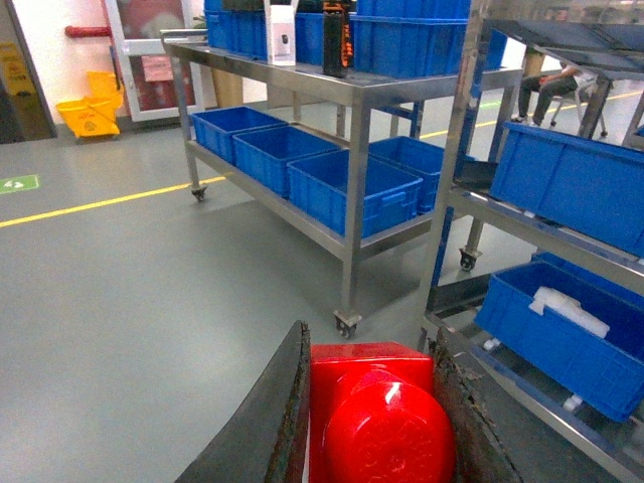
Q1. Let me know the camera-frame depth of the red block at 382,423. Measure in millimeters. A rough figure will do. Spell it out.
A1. Seventy-three millimetres

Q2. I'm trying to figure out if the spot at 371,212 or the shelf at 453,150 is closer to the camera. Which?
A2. The shelf at 453,150

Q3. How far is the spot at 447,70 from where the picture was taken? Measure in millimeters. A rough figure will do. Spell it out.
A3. One thousand two hundred eighty-eight millimetres

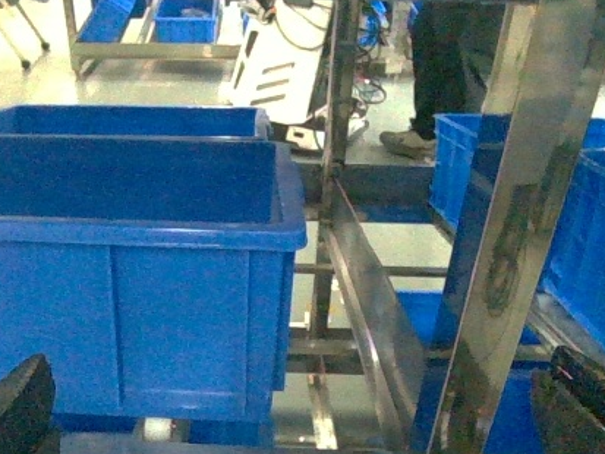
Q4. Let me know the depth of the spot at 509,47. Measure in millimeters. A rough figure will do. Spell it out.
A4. Two hundred ninety-three millimetres

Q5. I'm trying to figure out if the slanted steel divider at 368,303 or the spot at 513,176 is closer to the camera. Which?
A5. The spot at 513,176

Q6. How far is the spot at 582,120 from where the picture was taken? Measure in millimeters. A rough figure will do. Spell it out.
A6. Two hundred ninety-four millimetres

